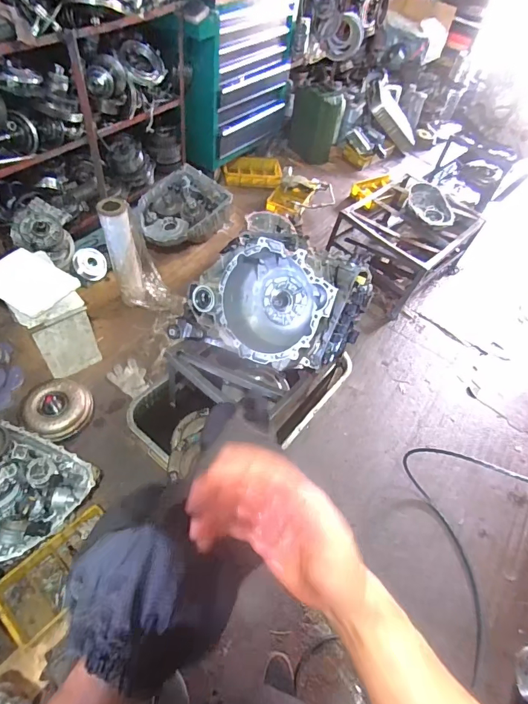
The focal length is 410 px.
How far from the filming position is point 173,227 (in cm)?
206.9

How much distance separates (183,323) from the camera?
52.32 inches

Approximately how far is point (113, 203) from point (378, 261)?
4.389 feet

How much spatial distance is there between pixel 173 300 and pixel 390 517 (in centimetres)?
128.3

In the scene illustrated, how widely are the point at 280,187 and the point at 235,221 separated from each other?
0.379 meters

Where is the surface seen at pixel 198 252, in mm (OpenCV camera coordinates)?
(-340, -516, 2146)

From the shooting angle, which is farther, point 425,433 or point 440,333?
point 440,333

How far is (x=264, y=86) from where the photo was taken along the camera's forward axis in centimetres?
248.5

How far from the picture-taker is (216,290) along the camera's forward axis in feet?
4.143

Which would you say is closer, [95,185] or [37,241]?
[37,241]

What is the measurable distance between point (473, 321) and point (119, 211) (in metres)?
1.736

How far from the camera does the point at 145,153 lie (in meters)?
2.116

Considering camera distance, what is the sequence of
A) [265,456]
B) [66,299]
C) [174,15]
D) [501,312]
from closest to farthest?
1. [265,456]
2. [66,299]
3. [174,15]
4. [501,312]

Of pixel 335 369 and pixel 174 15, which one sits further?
pixel 174 15

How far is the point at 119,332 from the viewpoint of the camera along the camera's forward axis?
181.2 centimetres

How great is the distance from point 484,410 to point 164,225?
5.569 ft

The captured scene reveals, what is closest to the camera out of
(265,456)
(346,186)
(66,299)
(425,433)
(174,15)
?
(265,456)

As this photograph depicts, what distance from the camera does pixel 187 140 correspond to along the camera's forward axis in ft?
7.589

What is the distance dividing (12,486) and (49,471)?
0.114 m

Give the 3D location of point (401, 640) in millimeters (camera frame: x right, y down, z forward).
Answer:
(111, 233, 334)

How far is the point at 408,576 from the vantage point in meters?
1.343

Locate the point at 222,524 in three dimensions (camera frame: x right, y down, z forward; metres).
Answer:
(-0.034, 0.141, 0.337)

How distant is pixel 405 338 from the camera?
191.7 cm
